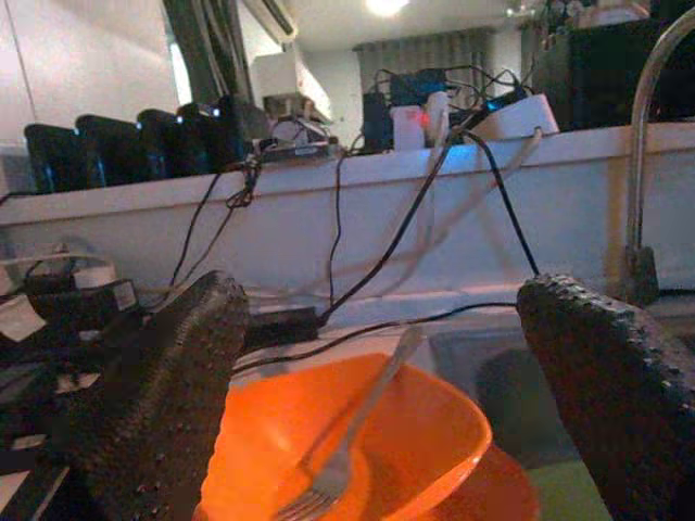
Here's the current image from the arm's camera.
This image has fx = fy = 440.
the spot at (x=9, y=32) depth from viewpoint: 72.7 cm
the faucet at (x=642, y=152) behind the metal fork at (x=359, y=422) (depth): 15.8 cm
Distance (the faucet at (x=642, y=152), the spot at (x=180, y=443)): 59.4 cm
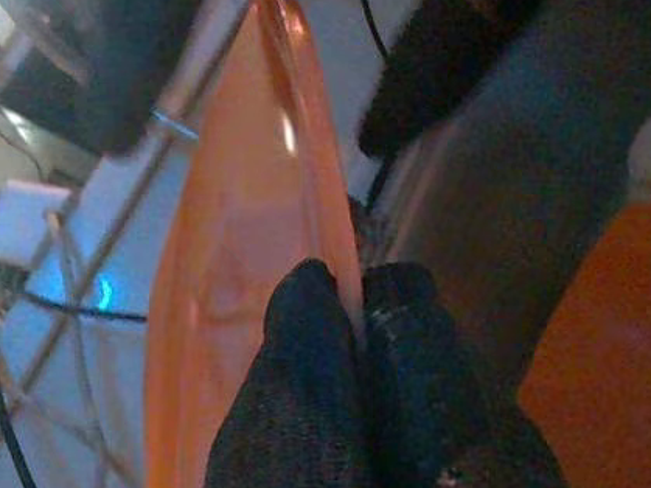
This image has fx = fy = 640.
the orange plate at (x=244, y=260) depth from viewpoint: 17.3 cm
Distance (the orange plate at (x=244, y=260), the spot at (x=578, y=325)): 32.3 cm
